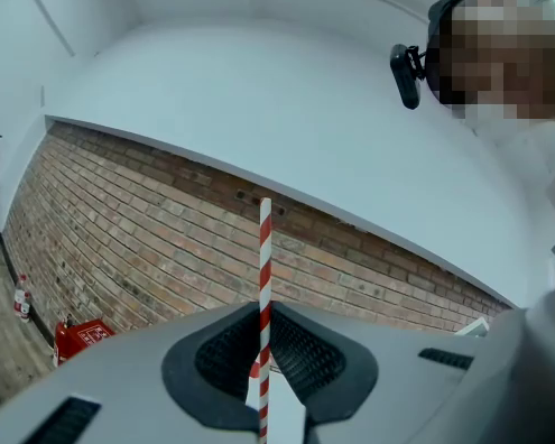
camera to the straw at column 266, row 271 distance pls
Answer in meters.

0.103

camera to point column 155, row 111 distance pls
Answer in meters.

0.665

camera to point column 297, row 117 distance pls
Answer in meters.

0.723

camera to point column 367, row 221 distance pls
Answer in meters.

0.643

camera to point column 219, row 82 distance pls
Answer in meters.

0.745

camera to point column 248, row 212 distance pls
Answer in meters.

0.737

